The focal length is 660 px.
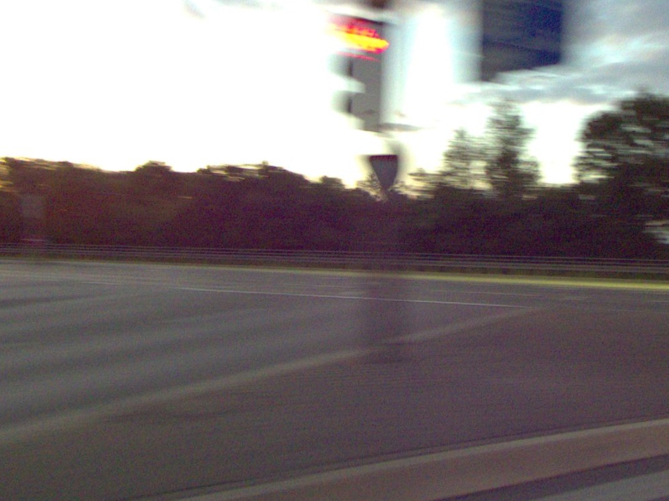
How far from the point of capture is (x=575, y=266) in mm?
38143

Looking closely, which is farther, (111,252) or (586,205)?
(111,252)

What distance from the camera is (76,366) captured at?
25.6 feet

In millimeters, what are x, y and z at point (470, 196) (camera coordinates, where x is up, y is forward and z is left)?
(3522, 44410, -9248)

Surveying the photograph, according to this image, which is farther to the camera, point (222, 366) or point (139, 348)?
point (139, 348)

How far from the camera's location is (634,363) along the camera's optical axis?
7.30m

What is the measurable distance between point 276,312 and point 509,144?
39722 mm

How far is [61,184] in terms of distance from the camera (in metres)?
59.0

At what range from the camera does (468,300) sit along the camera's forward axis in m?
17.7

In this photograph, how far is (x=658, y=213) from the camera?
1534 inches

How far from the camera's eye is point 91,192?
6198 cm

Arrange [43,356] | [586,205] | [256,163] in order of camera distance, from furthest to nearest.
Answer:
[256,163]
[586,205]
[43,356]

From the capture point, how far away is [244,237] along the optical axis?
51370 millimetres

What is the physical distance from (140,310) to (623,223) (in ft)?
112

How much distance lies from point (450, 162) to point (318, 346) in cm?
4071

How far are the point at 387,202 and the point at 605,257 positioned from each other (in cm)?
3856

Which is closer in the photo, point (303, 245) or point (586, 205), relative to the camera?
point (586, 205)

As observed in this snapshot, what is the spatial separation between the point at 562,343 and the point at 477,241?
1443 inches

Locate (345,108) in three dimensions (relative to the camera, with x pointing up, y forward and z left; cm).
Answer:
(141, 682, -12)

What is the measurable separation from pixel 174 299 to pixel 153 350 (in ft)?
27.7

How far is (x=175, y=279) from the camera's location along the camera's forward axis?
24967 millimetres

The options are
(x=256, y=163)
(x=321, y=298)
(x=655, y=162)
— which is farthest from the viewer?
(x=256, y=163)

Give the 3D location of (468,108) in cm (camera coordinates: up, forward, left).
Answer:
(134, 642, -132)
